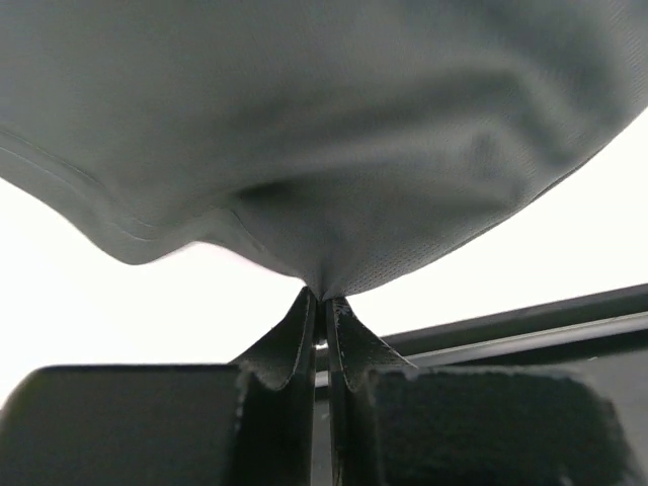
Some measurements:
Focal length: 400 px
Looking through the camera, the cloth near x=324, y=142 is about 13.3 cm away.
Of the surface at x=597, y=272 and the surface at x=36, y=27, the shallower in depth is the surface at x=36, y=27.
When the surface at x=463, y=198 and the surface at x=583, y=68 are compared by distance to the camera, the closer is the surface at x=583, y=68.
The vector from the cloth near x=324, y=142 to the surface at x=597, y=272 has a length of 11.5 cm.
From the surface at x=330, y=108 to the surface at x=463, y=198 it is 5.4 cm.
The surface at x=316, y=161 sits 13.7 cm from the camera.
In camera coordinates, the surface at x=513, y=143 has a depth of 12.7 cm.
